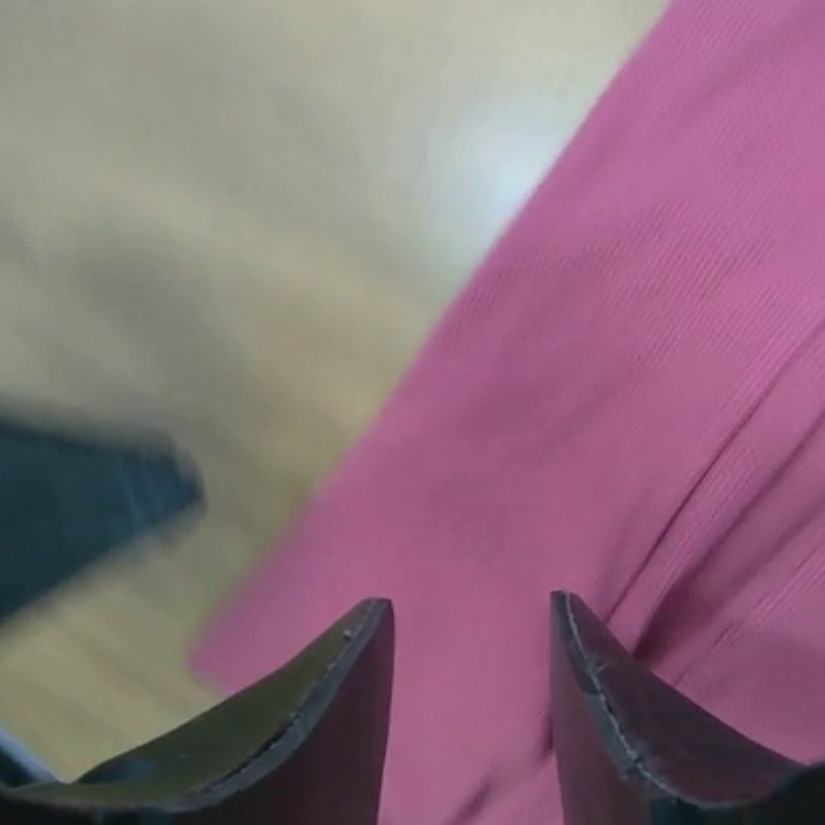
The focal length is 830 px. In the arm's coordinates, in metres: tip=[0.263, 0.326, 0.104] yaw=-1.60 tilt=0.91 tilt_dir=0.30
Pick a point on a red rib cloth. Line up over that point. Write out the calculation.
Red rib cloth: pixel (794, 386)
Where the gripper would land: (590, 570)
Offset right in the image ≈ 0.052 m
Offset up in the image ≈ 0.046 m
Image right, in the arm's axes = (cos(yaw), sin(yaw)) = (cos(-1.60), sin(-1.60)) = (-0.029, -1.000)
Image up, in the arm's axes = (-sin(yaw), cos(yaw)) = (1.000, -0.029)
Move = offset right × image right + offset up × image up = 0.052 × (-0.029, -1.000) + 0.046 × (1.000, -0.029) = (0.044, -0.053) m
New position = tip + move = (0.263, 0.326) + (0.044, -0.053) = (0.307, 0.273) m
Length of the move = √(0.044² + (-0.053)²) = 0.069 m
Already lined up (within 0.02 m)? 0.069 ≥ 0.02, so no
